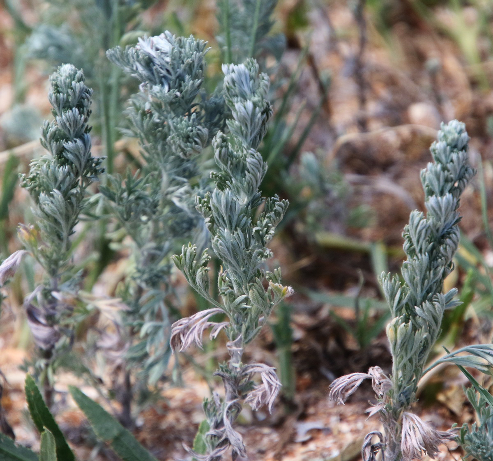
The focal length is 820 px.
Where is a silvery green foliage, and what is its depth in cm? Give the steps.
Pixel: (162, 180)
Endpoints: (150, 382), (172, 37)
Span in the image = √((172 − 150)² + (382 − 37)²) = 346 px
Real span ≈ 14.5 cm
Depth = focal length × real span / span in the image = 820 × 14.5 / 346 = 34.4 cm
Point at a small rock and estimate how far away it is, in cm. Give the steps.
Pixel: (424, 115)
Endpoints: (407, 109), (440, 120)
Span in the image = √((440 − 407)² + (120 − 109)²) = 35 px
Real span ≈ 2.6 cm
Depth = focal length × real span / span in the image = 820 × 2.6 / 35 = 60.9 cm
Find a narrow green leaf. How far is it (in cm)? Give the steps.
Pixel: (201, 438)
Endpoints: (199, 453), (205, 419)
Span in the image = √((205 − 199)² + (453 − 419)²) = 35 px
Real span ≈ 1.5 cm
Depth = focal length × real span / span in the image = 820 × 1.5 / 35 = 35.1 cm
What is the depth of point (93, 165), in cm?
31.9
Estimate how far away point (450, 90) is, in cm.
64.0
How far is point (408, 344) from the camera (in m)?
0.306
